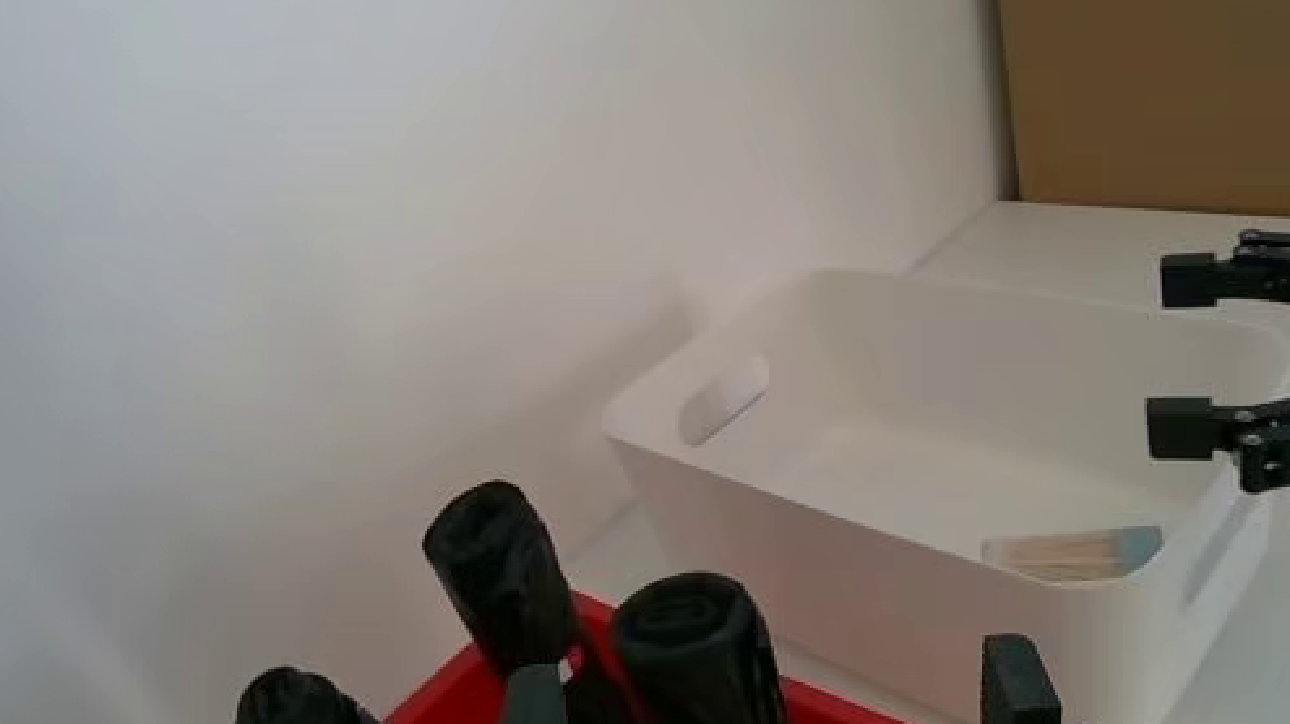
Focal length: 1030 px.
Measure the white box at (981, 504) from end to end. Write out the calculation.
True size: about 30.7 cm
Endpoints: (621, 455), (1264, 544)
Apparent size = sqrt((1264 - 621)^2 + (544 - 455)^2) = 649 px
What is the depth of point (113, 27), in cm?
41.2
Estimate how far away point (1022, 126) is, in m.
0.893
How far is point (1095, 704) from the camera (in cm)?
39.1
